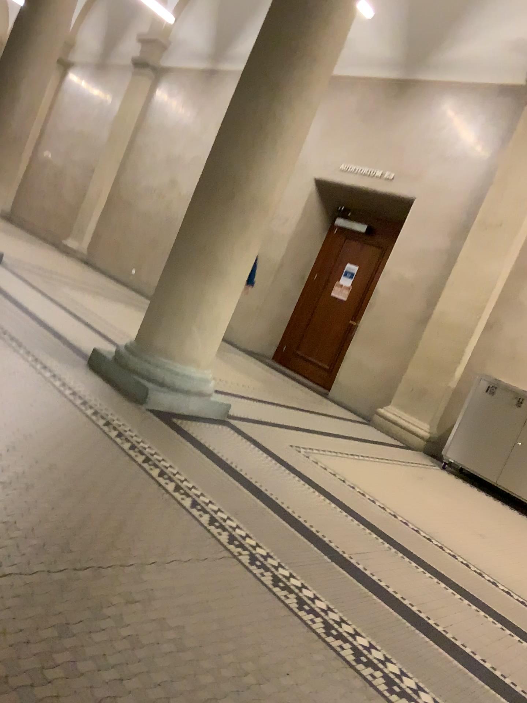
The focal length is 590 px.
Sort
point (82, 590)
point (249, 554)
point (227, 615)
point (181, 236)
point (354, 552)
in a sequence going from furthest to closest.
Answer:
point (181, 236), point (354, 552), point (249, 554), point (227, 615), point (82, 590)

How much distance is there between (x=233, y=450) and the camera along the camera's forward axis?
129 inches

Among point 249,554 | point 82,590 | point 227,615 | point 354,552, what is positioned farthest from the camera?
point 354,552

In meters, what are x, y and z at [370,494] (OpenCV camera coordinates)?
(0.67, 0.93, 3.63)

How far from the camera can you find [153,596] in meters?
1.61

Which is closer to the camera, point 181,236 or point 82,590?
point 82,590

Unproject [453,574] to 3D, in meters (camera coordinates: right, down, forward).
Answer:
(0.91, 1.10, 2.81)

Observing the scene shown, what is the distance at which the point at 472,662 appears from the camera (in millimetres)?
2029

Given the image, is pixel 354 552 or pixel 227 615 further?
pixel 354 552

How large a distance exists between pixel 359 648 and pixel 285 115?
2.89m

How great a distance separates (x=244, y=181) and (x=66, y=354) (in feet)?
5.10

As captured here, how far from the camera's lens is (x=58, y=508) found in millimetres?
1833

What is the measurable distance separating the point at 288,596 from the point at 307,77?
293 cm

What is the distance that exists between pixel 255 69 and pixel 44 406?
2.38 meters

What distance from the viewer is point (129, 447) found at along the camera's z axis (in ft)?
8.58

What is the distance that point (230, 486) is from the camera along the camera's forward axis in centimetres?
272

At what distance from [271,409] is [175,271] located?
153 cm

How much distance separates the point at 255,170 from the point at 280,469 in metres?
1.79

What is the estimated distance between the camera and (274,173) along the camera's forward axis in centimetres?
360

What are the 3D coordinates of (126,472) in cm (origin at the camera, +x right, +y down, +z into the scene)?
(-55, 51, 234)

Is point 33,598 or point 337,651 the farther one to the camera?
point 337,651

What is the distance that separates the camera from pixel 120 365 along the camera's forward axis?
360 centimetres

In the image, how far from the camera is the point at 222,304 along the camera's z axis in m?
3.76
